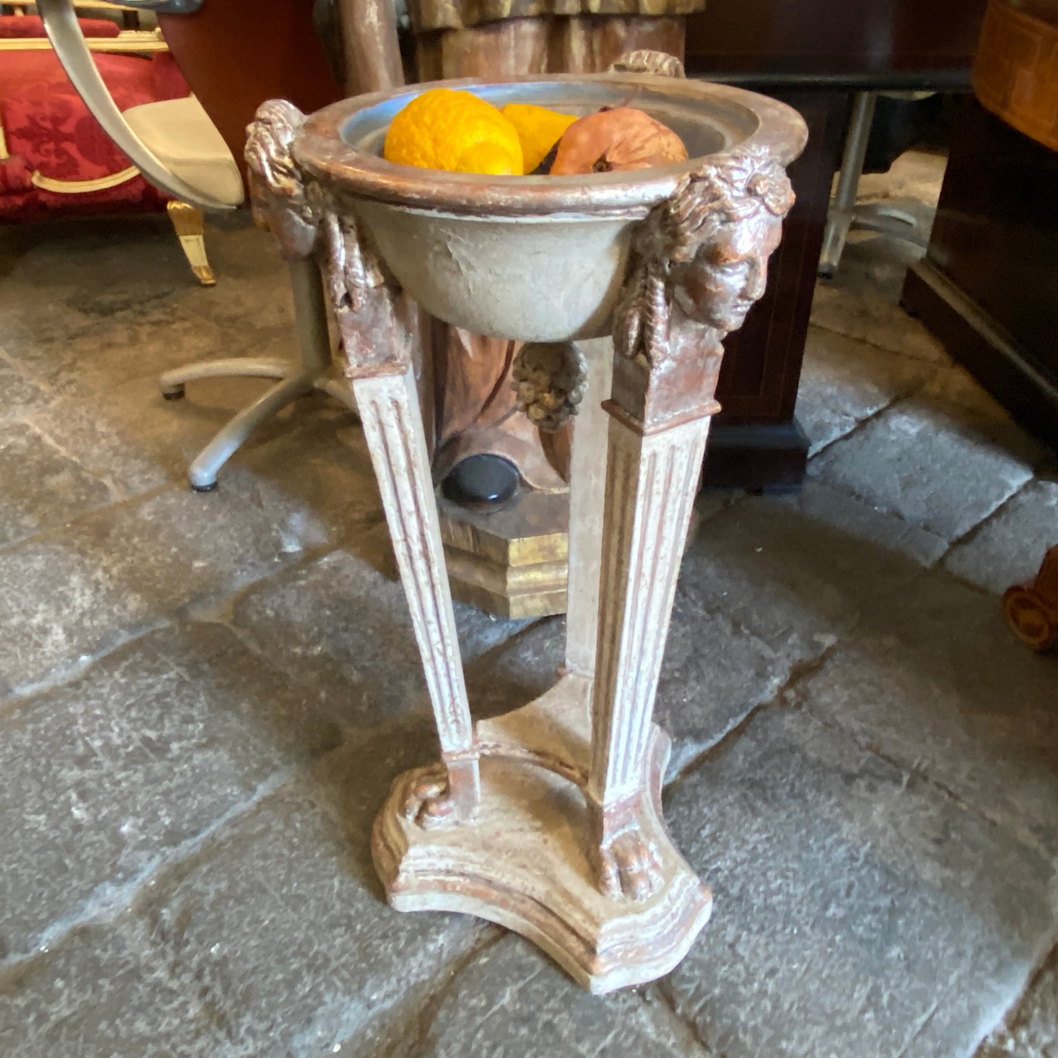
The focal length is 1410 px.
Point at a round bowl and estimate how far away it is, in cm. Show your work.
Position in the image: (527, 218)
Edge pixels: (366, 226), (802, 146)
Size in the image = sqrt((802 - 366)^2 + (226 - 146)^2) = 443 px
Physical size: about 32.4 cm
Distance = focal length * physical size / size in the image = 1410 * 32.4 / 443 = 103.1 cm
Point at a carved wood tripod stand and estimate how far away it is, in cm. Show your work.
Position in the image: (635, 481)
Edge pixels: (533, 82), (584, 983)
Size in the image = sqrt((584 - 533)^2 + (983 - 82)^2) = 902 px
Physical size: about 73.7 cm
Distance = focal length * physical size / size in the image = 1410 * 73.7 / 902 = 115.2 cm
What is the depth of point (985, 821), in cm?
154.2
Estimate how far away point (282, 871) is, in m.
1.49
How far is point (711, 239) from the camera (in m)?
0.97
